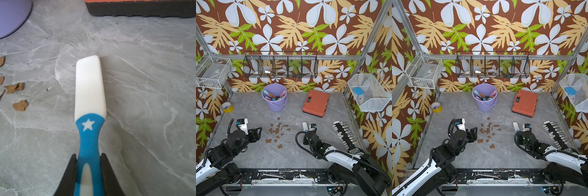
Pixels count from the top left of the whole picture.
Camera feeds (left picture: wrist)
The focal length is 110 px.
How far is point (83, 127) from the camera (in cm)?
10.0
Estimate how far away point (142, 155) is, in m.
0.123
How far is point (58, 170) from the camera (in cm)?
14.1
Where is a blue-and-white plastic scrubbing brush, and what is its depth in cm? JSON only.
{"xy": [90, 88], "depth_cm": 12.5}
